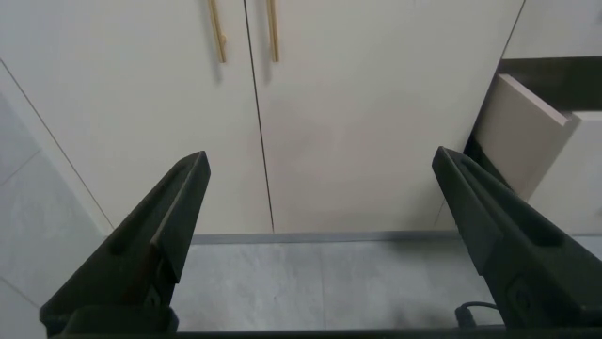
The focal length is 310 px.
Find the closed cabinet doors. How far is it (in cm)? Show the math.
Location: (246, 104)
Edges: (39, 116), (258, 116)
Apparent size = 258 - 39 = 219 px
Physical size: about 39.0 cm
Depth = focal length * physical size / apparent size = 310 * 39.0 / 219 = 55.2 cm
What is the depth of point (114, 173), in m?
0.62
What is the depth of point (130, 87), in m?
0.51
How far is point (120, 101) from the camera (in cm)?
52.2
